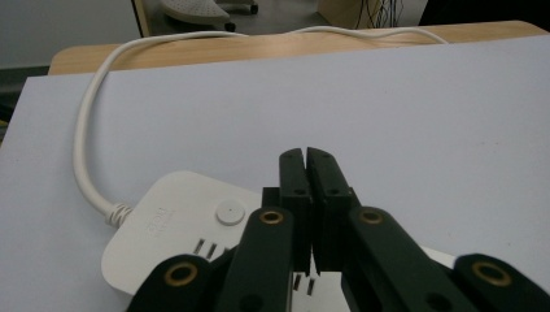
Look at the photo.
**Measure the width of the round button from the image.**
14 millimeters.

